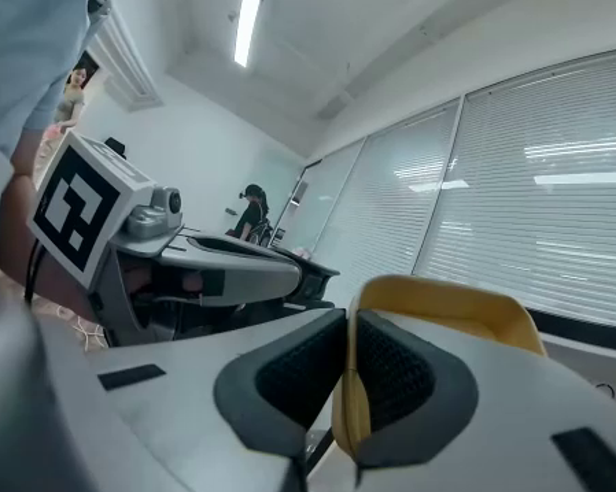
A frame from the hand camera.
How far is the point at (239, 185) from me, looking through this camera, in m? Just the number. Answer: 3.50
Camera distance of the point at (471, 110), in m? Just the number. Answer: 0.77
Does the point at (318, 208) sit beyond the 4.9 meters mark from the camera? Answer: no
Which one is deeper in the image, the point at (183, 166) or the point at (460, 237)? Answer: point at (183, 166)
